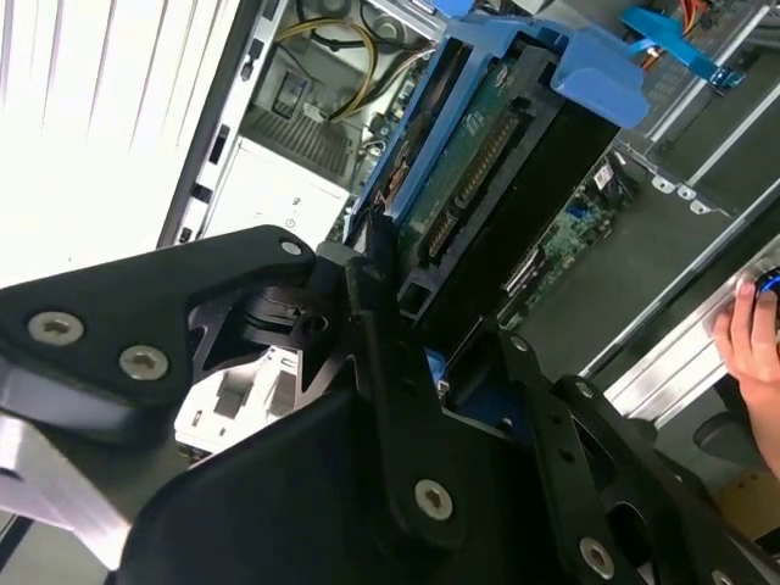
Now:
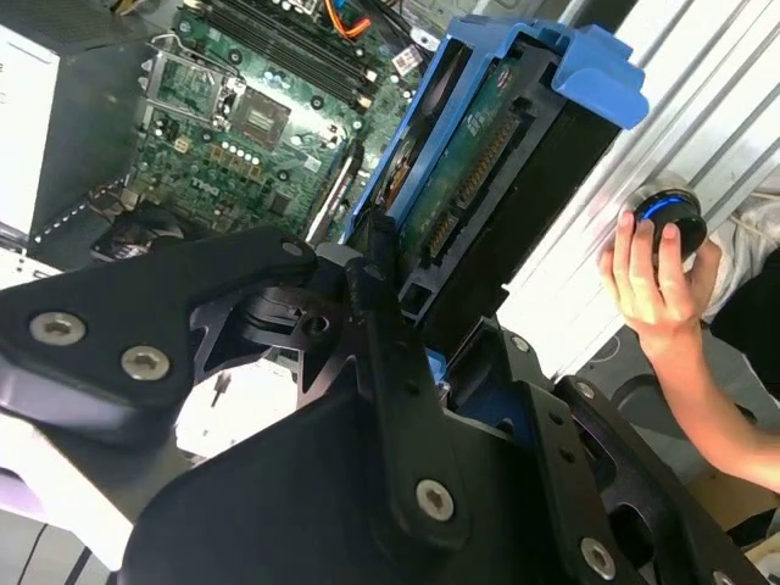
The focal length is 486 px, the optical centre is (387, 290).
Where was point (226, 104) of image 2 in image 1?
hidden
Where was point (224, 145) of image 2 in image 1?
hidden
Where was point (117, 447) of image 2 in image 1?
on the gripper
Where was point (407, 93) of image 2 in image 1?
hidden
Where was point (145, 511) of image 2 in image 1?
on the gripper
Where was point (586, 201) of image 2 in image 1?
hidden
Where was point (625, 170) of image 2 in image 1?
hidden
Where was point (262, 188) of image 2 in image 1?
hidden
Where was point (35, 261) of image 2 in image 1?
[284, 350]
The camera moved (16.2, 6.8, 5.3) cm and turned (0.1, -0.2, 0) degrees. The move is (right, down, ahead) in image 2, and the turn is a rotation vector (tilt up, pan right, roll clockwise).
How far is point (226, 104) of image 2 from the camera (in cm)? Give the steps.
Match in image 1: hidden, so can't triangulate
Depth by eye ≈ 41.5 cm
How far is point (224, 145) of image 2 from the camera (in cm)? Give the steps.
Match in image 1: hidden, so can't triangulate
Depth by eye ≈ 42.9 cm
